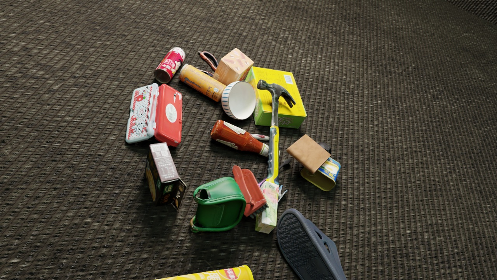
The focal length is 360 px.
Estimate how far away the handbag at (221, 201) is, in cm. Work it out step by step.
Edges: (194, 200), (245, 200)
Physical size parallel to the image plane ≈ 11.7 cm
Size in pixels = 245 − 194 = 51 px
Distance from the camera = focal length × physical size ÷ size in pixels = 360 × 11.7 ÷ 51 = 82.6 cm
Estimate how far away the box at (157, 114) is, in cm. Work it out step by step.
Edges: (167, 85), (167, 145)
Physical size parallel to the image plane ≈ 16.4 cm
Size in pixels = 145 − 85 = 60 px
Distance from the camera = focal length × physical size ÷ size in pixels = 360 × 16.4 ÷ 60 = 98.4 cm
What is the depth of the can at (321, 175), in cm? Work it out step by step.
Edges: (303, 167), (333, 186)
Physical size parallel to the image plane ≈ 10.6 cm
Size in pixels = √((333 − 303)² + (186 − 167)²) = 36 px
Distance from the camera = focal length × physical size ÷ size in pixels = 360 × 10.6 ÷ 36 = 106.0 cm
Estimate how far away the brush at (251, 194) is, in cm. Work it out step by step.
Edges: (235, 165), (248, 216)
Physical size parallel to the image plane ≈ 13.3 cm
Size in pixels = √((248 − 235)² + (216 − 165)²) = 53 px
Distance from the camera = focal length × physical size ÷ size in pixels = 360 × 13.3 ÷ 53 = 90.3 cm
